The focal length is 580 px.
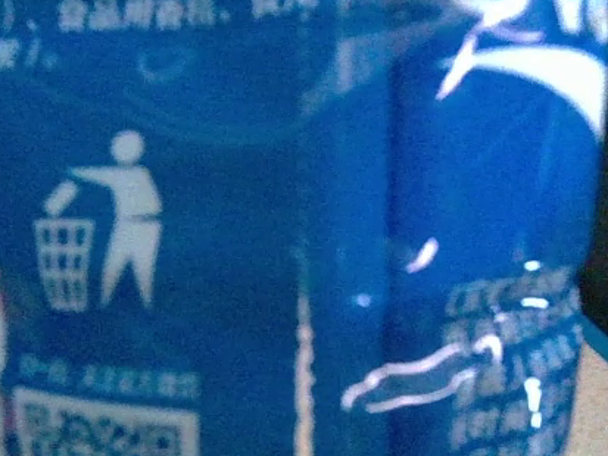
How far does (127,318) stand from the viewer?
0.05 meters

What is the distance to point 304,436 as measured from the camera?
5.0 centimetres

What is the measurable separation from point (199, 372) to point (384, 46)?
1.28 inches

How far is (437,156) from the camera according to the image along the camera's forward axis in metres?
0.05

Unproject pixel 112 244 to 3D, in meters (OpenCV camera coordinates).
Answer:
(-0.017, 0.002, 0.050)

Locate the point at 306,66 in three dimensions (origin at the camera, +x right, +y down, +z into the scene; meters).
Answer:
(0.000, -0.014, 0.049)

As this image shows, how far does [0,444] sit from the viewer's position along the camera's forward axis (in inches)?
2.10

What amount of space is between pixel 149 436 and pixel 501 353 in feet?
0.11

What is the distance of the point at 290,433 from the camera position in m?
0.05

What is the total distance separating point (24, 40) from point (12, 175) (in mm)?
12

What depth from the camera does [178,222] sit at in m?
0.05

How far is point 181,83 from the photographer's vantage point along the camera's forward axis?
49mm

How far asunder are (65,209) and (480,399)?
0.139 feet

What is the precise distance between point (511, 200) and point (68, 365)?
0.04m

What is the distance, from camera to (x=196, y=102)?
0.162ft

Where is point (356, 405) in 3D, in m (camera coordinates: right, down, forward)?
(0.005, 0.016, 0.051)

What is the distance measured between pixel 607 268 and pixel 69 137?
2.272 feet

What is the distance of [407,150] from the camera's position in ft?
0.17
